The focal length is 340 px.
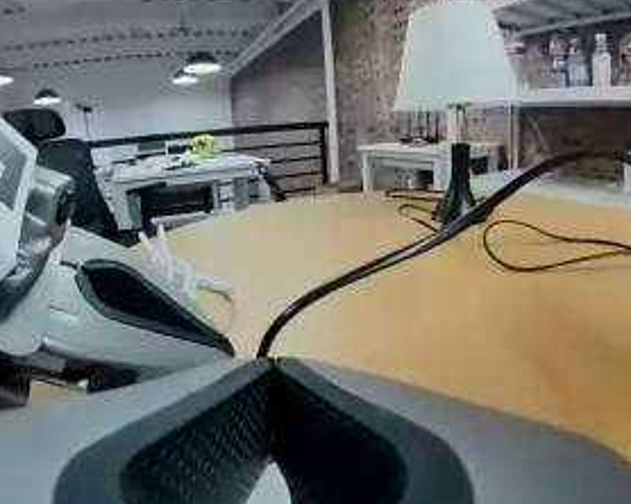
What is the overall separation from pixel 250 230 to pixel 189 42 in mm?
4905

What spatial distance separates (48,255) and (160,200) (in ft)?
10.46

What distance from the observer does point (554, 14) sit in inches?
46.16

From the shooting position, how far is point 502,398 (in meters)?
0.20

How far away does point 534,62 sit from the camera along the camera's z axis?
1488 mm

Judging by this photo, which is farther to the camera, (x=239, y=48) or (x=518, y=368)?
(x=239, y=48)

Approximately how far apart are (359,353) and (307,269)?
6.64 inches

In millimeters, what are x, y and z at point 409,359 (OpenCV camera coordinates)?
(68, 79, 246)

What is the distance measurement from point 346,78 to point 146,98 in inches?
118.88

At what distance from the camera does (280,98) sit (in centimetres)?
436.2

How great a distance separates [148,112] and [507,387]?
17.083 ft

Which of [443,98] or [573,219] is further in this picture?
[573,219]

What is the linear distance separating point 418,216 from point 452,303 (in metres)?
0.30

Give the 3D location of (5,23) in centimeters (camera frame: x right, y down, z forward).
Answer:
(-378.1, -265.4, 259.5)

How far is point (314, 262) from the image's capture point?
0.43 metres

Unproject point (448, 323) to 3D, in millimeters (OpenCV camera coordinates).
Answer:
(112, 62, 284)

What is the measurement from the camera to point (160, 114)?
14.207 ft

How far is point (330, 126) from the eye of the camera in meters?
3.36

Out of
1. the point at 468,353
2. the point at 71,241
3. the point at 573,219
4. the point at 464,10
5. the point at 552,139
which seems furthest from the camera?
the point at 552,139

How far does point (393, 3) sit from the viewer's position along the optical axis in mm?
2229

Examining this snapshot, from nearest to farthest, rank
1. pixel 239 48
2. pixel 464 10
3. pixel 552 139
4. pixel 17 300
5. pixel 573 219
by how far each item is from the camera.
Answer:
pixel 17 300, pixel 464 10, pixel 573 219, pixel 552 139, pixel 239 48

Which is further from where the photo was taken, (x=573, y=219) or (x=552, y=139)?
(x=552, y=139)

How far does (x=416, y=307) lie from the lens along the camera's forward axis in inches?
12.36
